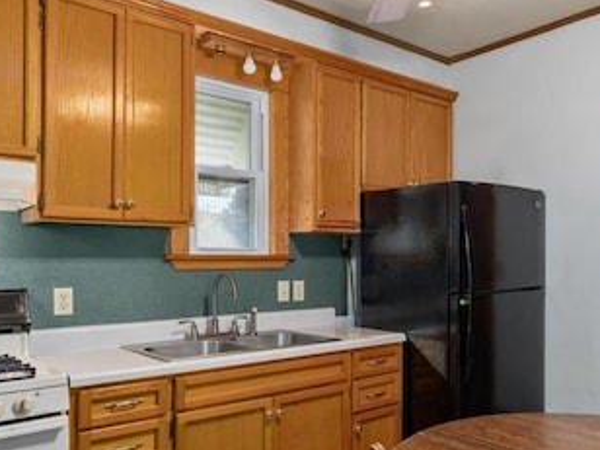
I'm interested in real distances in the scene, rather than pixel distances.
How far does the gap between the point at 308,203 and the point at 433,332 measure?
3.07 feet

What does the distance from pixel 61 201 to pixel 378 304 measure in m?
1.61

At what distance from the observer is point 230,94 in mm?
3185

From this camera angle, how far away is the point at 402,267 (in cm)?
306

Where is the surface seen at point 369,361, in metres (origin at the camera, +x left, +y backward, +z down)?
(-0.35, -2.82, 0.67)

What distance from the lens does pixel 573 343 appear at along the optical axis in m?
2.94

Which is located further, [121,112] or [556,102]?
[556,102]

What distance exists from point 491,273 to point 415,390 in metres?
0.72

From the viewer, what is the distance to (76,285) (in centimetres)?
270

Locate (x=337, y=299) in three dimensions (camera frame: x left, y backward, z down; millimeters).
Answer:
(-239, -3474, 440)

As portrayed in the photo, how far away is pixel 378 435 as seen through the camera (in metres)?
2.85

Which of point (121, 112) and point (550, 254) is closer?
point (121, 112)

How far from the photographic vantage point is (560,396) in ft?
9.81

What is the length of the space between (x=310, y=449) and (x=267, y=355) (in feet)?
1.67

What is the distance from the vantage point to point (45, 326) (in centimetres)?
261

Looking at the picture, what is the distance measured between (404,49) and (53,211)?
222 cm

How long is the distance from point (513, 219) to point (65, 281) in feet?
6.99

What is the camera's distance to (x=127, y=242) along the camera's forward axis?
285cm

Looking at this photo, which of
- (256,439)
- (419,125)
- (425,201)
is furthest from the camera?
(419,125)

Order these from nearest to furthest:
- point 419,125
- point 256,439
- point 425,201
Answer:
1. point 256,439
2. point 425,201
3. point 419,125

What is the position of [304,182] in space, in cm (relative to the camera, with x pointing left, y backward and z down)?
(-5, -317, -22)

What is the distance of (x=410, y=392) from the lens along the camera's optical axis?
292 cm

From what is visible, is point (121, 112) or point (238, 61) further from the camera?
point (238, 61)
